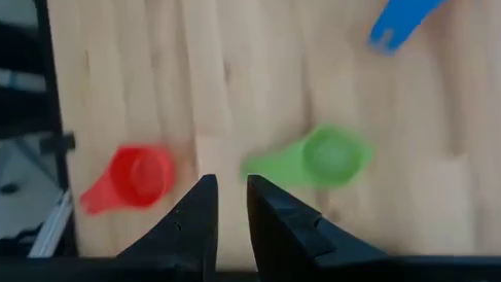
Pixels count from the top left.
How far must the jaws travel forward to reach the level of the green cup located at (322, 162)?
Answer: 21.6 cm
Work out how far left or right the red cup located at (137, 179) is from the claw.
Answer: Left 9.5 cm
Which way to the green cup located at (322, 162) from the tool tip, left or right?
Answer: Right
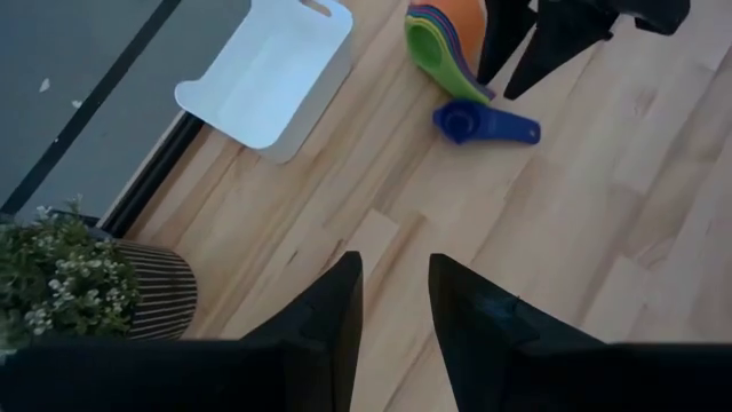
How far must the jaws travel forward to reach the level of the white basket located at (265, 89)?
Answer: 42.0 cm
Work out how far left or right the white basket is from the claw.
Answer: Left 14.8 cm
